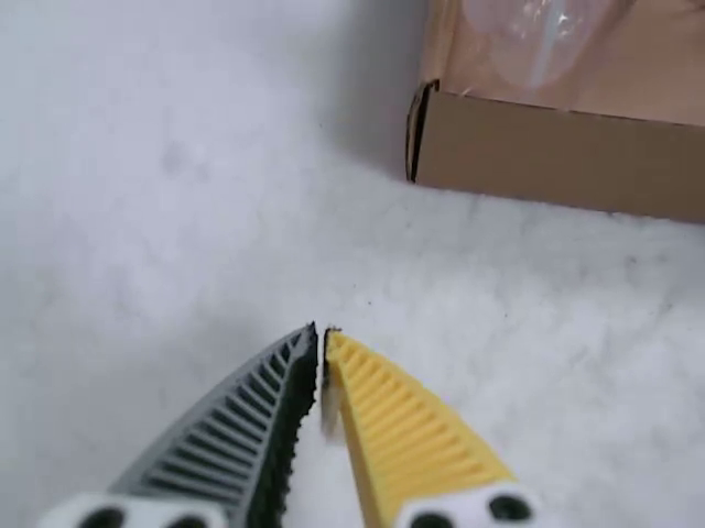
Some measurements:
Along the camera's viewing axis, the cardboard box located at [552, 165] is one hundred sixty-two millimetres out.
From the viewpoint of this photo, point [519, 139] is one hundred fifty-three millimetres away.
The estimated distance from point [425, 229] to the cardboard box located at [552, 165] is forty-seven millimetres.
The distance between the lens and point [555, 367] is one hundred fifty-nine millimetres.
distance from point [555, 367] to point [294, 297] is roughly eighty-nine millimetres
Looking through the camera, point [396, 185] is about one hundred ninety-one millimetres away.
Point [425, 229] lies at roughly one hundred eighty-three millimetres from the camera.
